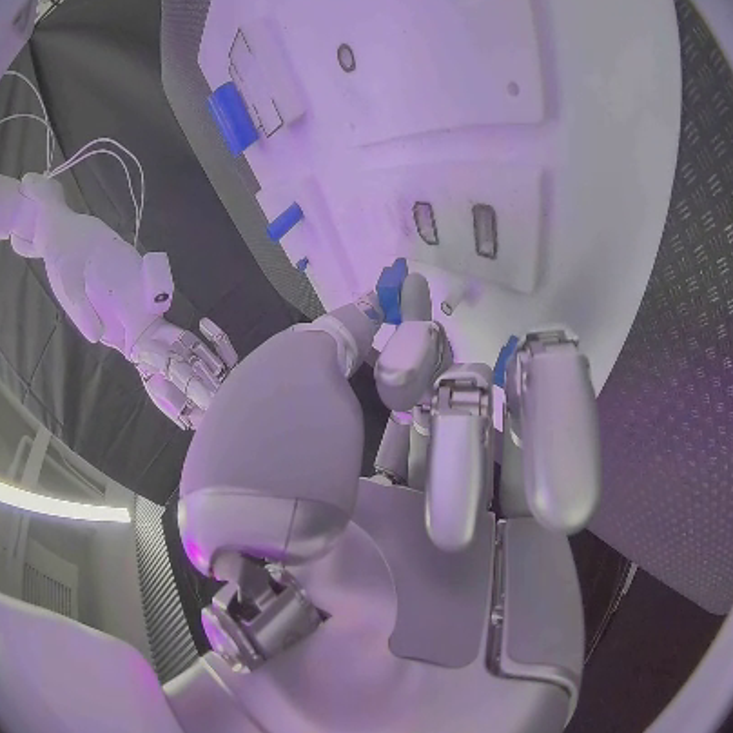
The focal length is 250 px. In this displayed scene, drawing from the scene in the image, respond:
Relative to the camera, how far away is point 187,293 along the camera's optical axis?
87.8cm

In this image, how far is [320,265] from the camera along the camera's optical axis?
0.275 metres

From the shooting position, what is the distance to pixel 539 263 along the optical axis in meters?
0.098

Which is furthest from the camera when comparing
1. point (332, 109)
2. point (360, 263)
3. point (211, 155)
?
point (211, 155)

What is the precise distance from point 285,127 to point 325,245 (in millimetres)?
99

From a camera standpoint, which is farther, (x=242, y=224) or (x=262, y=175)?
(x=242, y=224)

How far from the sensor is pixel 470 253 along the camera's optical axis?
0.390ft

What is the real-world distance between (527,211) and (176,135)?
1.154 metres

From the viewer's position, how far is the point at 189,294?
0.887 meters

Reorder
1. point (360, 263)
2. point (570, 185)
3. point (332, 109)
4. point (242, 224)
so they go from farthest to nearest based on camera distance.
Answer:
point (242, 224) → point (360, 263) → point (332, 109) → point (570, 185)

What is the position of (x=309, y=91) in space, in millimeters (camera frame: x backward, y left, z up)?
(-121, 39, 146)

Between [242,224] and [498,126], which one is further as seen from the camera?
[242,224]

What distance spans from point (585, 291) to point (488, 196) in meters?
0.059

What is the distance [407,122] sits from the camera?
9.2 cm

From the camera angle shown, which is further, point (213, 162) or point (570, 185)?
point (213, 162)

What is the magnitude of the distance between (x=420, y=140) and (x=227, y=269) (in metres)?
1.105

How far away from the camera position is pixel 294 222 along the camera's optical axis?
0.708 feet

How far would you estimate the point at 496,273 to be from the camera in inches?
4.52

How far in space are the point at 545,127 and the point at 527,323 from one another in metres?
0.090

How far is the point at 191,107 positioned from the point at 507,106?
1.666ft

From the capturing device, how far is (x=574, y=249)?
0.080 meters

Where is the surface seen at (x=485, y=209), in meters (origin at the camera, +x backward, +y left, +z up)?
(-0.096, -0.055, 0.057)

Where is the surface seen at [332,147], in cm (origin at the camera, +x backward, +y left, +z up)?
(-14.6, 2.4, 12.4)
